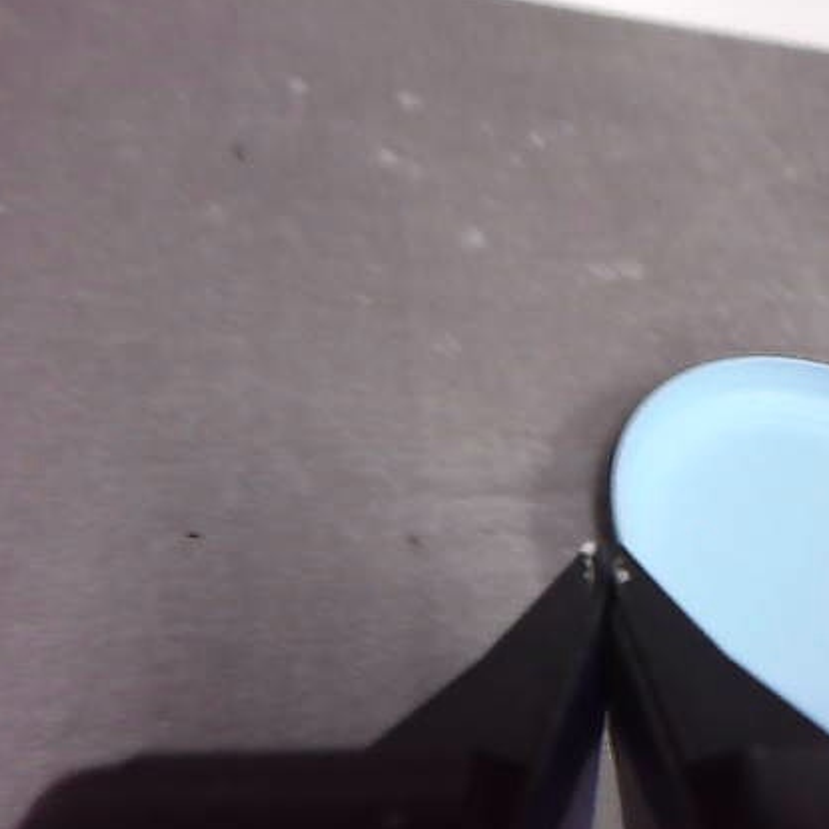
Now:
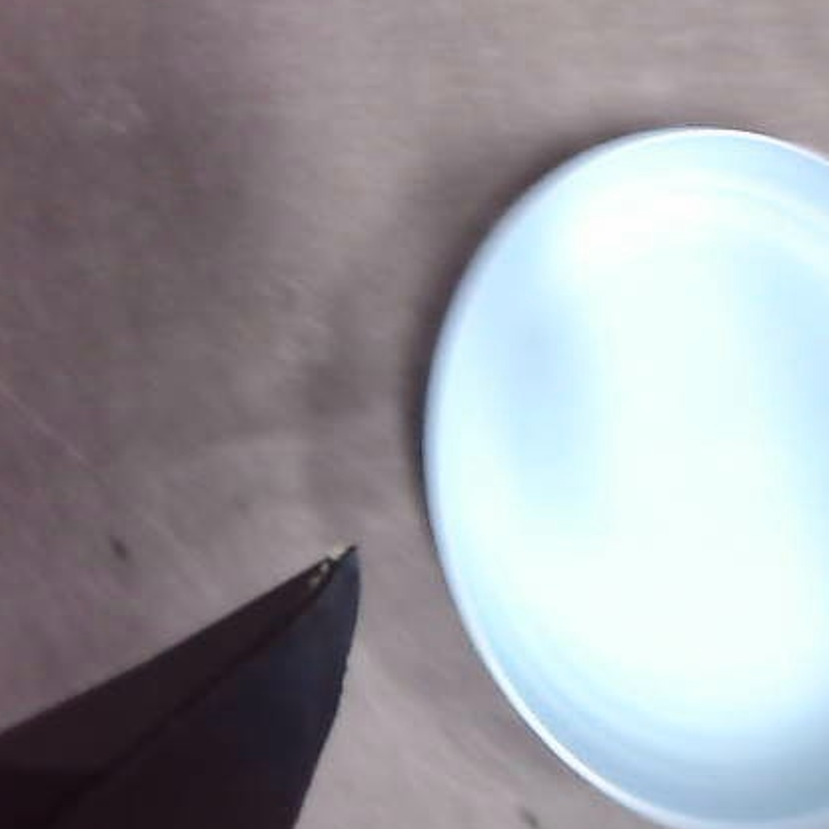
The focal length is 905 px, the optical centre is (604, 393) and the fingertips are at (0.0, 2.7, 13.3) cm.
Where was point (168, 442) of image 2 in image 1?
[447, 491]
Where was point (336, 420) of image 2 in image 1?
[550, 496]
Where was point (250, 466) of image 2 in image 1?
[497, 510]
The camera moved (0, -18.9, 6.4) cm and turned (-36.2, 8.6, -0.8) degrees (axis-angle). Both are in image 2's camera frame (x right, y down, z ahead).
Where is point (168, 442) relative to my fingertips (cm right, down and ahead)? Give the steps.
Match in image 1: (447, 491)
Lens distortion: small
With the camera's turn undone = (447, 491) rotated by (36.2, -8.6, 0.8) degrees = (264, -145)
Shift in y = -145 − 442 = -587 px
Pixels from centre = -145 − 393 = -538 px
Depth = (focal length × move down − pixels from centre × move ahead) / shift = (905 × (-18.9) − (-538) × 6.4) / (-587) = (-17104.5 − (-3443.2)) / (-587) = -13661.3 / (-587) = 23.3 cm
Right of the camera = (x − centre x) × depth / focal length = (168 − 604) × 23.3 / 905 = -11.2 cm
Down from the camera = (y − centre y) × depth / focal length = (442 − 393) × 23.3 / 905 = 1.3 cm
From the fingertips = (right, down, depth) − fingertips = (-11.2, 1.3, 23.3) − (0.0, 2.7, 13.3) = (-11.2, -1.4, 10.0) cm
Between the fingers? no
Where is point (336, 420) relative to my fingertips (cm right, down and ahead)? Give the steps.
Match in image 1: (550, 496)
Lens distortion: small
With the camera's turn undone = (550, 496) rotated by (36.2, -8.6, 0.8) degrees = (391, -132)
Shift in y = -132 − 420 = -552 px
Pixels from centre = -132 − 393 = -525 px
Depth = (focal length × move down − pixels from centre × move ahead) / shift = (905 × (-18.9) − (-525) × 6.4) / (-552) = (-17104.5 − (-3360)) / (-552) = -13744.5 / (-552) = 24.9 cm
Right of the camera = (x − centre x) × depth / focal length = (336 − 604) × 24.9 / 905 = -7.4 cm
Down from the camera = (y − centre y) × depth / focal length = (420 − 393) × 24.9 / 905 = 0.7 cm
From the fingertips = (right, down, depth) − fingertips = (-7.4, 0.7, 24.9) − (0.0, 2.7, 13.3) = (-7.4, -2.0, 11.6) cm
Between the fingers? no
